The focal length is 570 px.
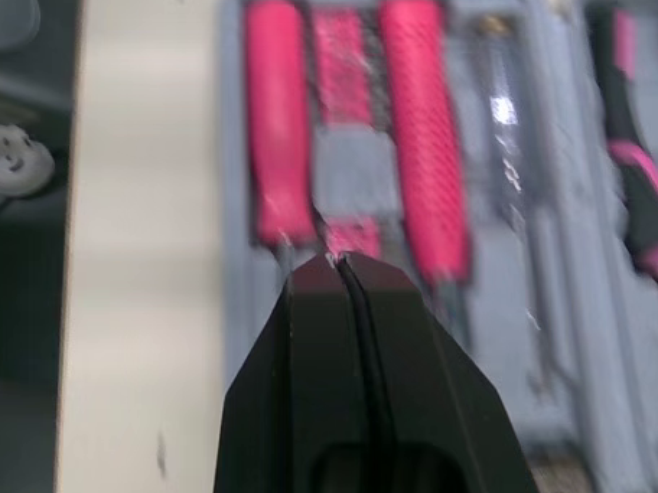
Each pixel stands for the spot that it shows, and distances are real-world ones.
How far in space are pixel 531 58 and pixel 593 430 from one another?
4.97 inches

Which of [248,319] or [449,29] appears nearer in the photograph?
[248,319]

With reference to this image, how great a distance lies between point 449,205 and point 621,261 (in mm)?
62

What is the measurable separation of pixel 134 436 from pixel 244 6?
156mm

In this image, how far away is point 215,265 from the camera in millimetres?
201

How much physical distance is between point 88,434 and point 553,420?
0.153 meters

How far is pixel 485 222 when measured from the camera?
0.638 ft

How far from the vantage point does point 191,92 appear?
8.27 inches

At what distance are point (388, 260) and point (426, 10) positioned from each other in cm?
9.4

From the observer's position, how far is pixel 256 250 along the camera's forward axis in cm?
18.4

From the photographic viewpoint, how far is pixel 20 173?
0.720m

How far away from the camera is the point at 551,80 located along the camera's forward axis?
0.201 m

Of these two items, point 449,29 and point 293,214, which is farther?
point 449,29

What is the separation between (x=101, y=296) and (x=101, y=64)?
8.9 centimetres

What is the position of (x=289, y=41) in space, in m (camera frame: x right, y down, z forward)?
(-0.014, -0.072, 0.194)

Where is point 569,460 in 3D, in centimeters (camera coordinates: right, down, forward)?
(7.5, 6.7, 18.4)

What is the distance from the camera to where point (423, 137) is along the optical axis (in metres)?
0.193

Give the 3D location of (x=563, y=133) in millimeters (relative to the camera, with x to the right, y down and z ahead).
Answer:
(81, -39, 198)

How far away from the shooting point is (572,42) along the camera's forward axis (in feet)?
0.677

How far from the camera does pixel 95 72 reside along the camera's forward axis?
207 mm
